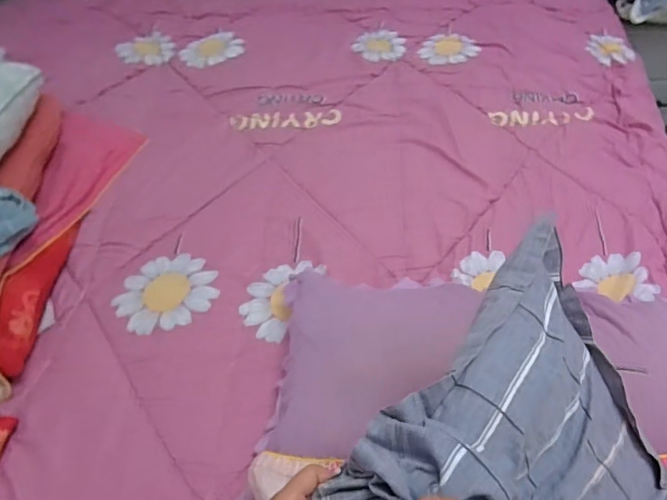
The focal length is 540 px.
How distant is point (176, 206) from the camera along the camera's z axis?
1.19 meters

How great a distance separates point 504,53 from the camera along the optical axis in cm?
136.1

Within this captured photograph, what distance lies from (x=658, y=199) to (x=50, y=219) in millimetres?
1171

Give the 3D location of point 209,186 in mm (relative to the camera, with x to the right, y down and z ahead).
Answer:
(-250, -123, 1215)

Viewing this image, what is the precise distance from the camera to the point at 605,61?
129.7cm

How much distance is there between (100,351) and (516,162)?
34.65 inches

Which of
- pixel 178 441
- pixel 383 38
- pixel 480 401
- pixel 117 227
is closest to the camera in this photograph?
pixel 480 401

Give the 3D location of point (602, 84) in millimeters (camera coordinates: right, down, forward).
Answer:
(636, -386, 1251)

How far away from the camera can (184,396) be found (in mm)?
919

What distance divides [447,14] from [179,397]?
46.32 inches

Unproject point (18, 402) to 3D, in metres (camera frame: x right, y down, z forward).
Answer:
(-0.493, 0.250, 0.928)

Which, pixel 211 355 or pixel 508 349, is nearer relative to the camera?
pixel 508 349

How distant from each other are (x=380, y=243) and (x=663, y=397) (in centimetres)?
57.1

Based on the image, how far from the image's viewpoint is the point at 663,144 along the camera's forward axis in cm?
109.8

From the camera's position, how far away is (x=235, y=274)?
105.0 cm

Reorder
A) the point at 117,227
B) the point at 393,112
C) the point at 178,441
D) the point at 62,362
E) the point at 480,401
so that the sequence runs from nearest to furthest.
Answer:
the point at 480,401 < the point at 178,441 < the point at 62,362 < the point at 117,227 < the point at 393,112

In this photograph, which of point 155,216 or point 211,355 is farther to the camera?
point 155,216

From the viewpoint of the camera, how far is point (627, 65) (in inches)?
50.68

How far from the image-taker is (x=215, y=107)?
1.35m

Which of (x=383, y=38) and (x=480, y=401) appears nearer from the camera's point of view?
(x=480, y=401)

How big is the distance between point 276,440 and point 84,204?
26.68 inches

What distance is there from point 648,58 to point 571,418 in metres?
1.45

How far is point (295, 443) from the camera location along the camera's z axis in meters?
0.73
